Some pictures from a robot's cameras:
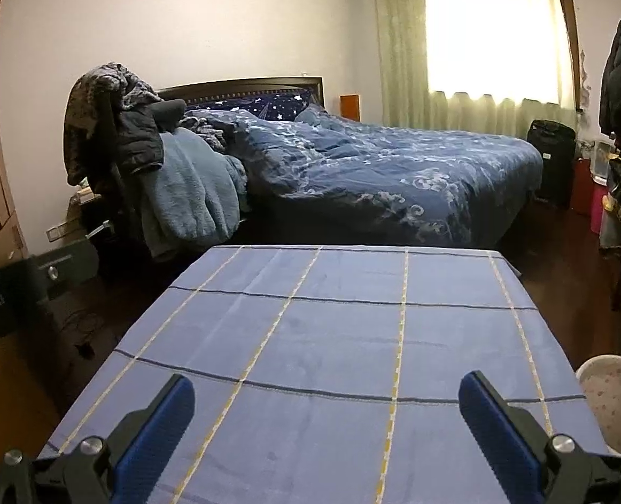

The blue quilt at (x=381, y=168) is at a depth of 902 mm.
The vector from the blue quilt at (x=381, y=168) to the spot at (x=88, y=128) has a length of 842 mm.
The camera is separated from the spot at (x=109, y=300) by 1498 mm.
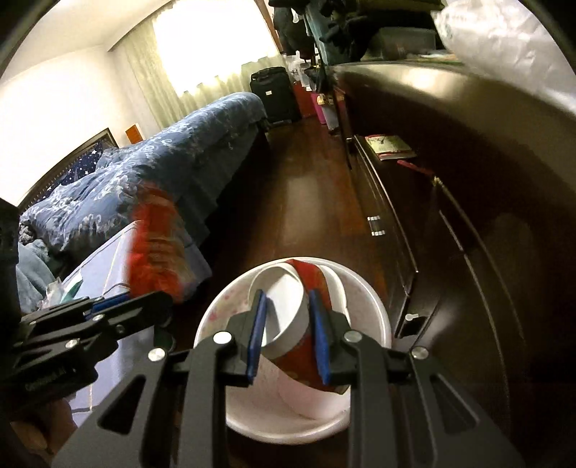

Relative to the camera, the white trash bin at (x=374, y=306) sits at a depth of 206 mm.
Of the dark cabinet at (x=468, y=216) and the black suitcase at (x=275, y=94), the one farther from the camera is the black suitcase.
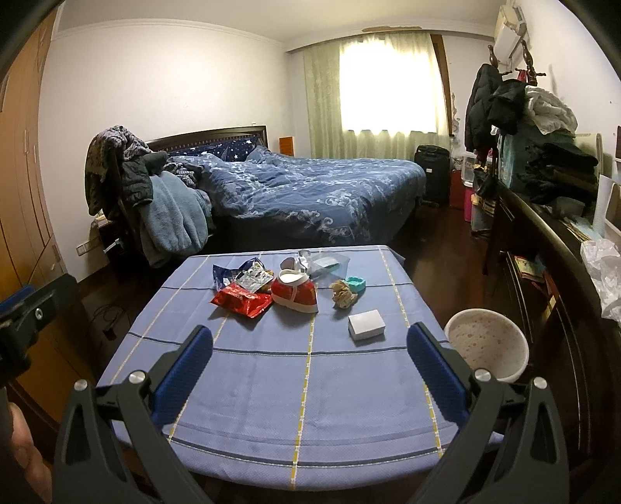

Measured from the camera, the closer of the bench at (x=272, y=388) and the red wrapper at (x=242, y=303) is the bench.
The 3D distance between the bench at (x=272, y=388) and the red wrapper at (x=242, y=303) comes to 171 mm.
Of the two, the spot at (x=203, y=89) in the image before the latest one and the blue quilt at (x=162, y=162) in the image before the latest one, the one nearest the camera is the blue quilt at (x=162, y=162) in the image before the latest one.
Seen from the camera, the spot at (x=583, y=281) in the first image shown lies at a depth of 1277 mm.
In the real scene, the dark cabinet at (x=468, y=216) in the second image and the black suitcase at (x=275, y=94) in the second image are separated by 2605 mm, point to point.
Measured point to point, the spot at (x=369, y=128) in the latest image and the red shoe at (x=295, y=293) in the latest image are 3259 mm apart.
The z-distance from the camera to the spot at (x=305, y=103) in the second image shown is 2239 mm.
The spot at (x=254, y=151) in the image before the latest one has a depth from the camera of 1670 mm.
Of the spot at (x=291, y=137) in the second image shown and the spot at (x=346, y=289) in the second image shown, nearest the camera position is the spot at (x=346, y=289) in the second image shown.
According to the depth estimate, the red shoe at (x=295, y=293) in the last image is 409 mm from the camera.
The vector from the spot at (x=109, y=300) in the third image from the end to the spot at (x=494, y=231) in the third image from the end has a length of 1870 mm.
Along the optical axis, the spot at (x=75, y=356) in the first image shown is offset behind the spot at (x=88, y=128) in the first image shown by 395 mm.
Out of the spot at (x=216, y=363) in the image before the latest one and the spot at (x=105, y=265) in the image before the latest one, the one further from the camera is the spot at (x=105, y=265) in the image before the latest one.
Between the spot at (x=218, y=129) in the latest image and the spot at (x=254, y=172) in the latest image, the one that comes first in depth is the spot at (x=254, y=172) in the latest image.
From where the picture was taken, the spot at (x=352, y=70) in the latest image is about 2590 mm away.
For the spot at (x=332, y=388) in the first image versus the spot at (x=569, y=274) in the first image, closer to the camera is the spot at (x=332, y=388) in the first image.
